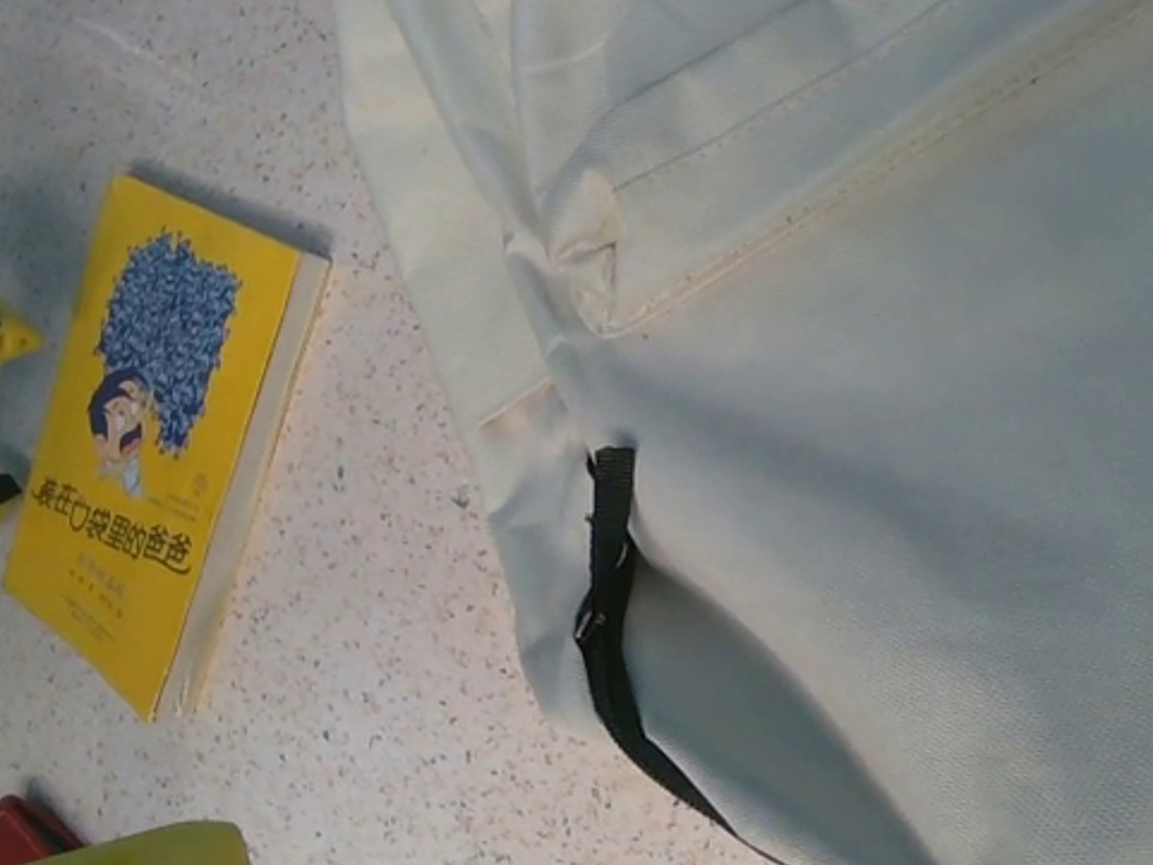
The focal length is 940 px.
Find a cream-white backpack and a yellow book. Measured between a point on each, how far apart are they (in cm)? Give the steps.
Cream-white backpack: pixel (1012, 415), depth ≈ 20.0 cm
Yellow book: pixel (159, 439), depth ≈ 40.7 cm
Gap across the image ≈ 30.4 cm
Depth gap = 40.7 − 20.0 = 20.7 cm
Total distance = √(gap across the image² + depth gap²) = √(30.4² + 20.7²) = 36.8 cm
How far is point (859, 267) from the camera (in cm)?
22.5
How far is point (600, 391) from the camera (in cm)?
25.8
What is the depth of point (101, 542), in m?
0.425
